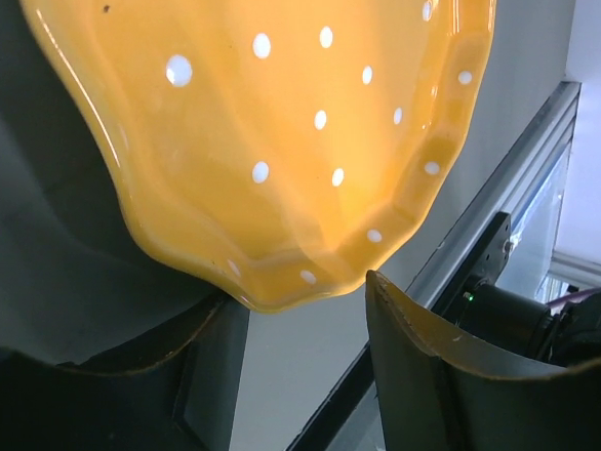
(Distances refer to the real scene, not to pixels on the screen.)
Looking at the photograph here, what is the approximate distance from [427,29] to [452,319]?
0.712ft

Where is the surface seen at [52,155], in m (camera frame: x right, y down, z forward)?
(-0.057, -0.016, 0.093)

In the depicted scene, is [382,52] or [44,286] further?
[382,52]

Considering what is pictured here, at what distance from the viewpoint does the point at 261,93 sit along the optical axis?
0.397ft

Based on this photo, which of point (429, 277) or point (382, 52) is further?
point (429, 277)

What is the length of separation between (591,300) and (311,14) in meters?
0.274

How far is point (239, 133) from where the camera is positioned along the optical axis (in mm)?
119

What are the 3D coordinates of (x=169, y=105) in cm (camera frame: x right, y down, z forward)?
(-3.3, -3.0, 10.1)

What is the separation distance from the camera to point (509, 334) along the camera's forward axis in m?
0.286

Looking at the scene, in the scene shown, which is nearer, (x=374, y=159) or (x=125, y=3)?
(x=125, y=3)

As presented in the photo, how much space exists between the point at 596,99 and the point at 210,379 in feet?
1.781

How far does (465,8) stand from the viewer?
0.600 ft

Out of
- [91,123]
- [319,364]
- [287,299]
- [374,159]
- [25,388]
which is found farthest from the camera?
[319,364]

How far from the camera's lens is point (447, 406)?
6.1 cm

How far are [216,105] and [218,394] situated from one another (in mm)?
77

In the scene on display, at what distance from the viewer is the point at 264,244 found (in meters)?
0.142

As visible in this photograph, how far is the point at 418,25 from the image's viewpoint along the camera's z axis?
0.171 m

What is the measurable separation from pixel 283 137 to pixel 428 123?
93mm

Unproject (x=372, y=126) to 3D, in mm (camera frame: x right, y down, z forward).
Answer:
(30, -41, 168)

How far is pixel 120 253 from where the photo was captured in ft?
0.367

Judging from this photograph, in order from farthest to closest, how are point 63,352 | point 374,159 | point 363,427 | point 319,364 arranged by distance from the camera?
1. point 363,427
2. point 319,364
3. point 374,159
4. point 63,352

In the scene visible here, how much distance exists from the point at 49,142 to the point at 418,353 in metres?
0.093

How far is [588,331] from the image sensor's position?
0.809 feet
